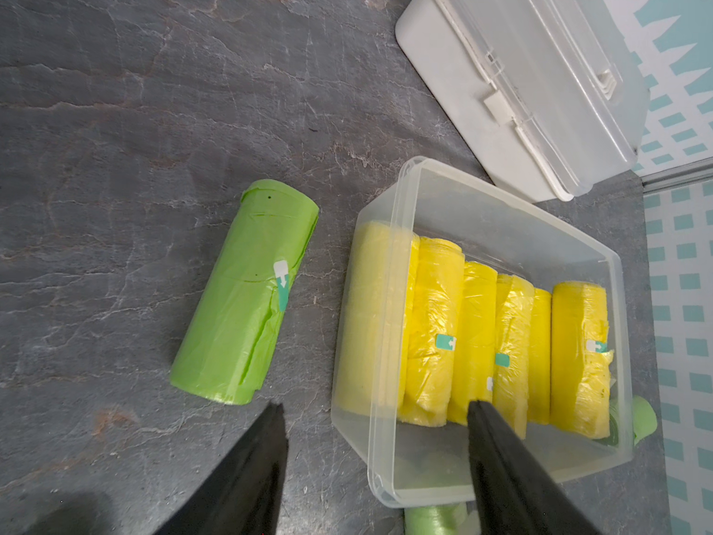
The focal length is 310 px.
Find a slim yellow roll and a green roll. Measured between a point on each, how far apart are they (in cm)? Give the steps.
Slim yellow roll: at (582, 354), depth ≈ 30.7 cm
Green roll: at (226, 350), depth ≈ 17.2 cm
Offset across the image ≈ 28.9 cm
Depth offset = 30.7 − 17.2 = 13.5 cm
Total distance = √(offset across the image² + depth offset²) = √(28.9² + 13.5²) = 31.9 cm
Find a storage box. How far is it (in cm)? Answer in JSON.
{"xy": [479, 219], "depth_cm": 28.9}
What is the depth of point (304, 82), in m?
0.27
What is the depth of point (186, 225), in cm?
21.1
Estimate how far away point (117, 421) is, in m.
0.18
